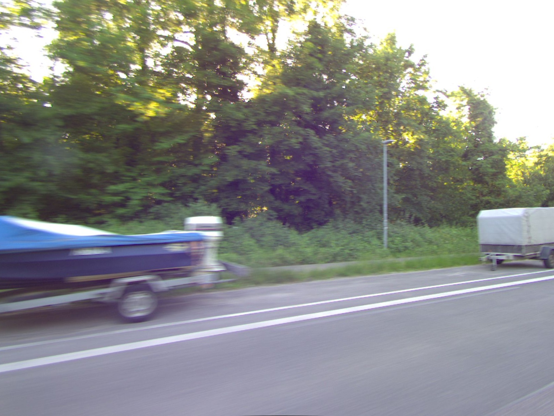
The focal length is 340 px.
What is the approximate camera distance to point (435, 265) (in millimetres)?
11606

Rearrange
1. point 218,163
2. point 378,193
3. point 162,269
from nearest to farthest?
point 162,269 < point 218,163 < point 378,193

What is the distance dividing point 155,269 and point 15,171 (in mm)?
10087

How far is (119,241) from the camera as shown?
17.0ft

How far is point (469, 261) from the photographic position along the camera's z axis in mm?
12532

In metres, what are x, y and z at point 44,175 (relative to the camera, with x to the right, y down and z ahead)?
(-8.67, -1.17, 12.91)

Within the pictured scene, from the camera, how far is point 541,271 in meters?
9.85

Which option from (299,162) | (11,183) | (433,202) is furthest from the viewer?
(433,202)

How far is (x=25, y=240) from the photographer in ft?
15.4

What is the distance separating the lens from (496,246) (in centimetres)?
1164

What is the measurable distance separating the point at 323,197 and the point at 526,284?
502 inches

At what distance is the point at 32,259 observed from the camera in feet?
15.6

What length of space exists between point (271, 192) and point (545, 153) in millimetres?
41327

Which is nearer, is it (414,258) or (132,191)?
(414,258)

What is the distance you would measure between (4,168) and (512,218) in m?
17.6

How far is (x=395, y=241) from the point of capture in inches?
667

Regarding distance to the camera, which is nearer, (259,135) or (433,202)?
(259,135)

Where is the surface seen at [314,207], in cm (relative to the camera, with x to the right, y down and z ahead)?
(223, -6, 1989)

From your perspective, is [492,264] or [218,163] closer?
[492,264]

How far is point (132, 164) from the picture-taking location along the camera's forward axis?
20.0m

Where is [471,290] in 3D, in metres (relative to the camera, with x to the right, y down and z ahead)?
(4.14, 1.68, 7.17)

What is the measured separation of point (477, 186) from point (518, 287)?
66.4 feet

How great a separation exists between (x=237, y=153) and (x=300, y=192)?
4988 millimetres
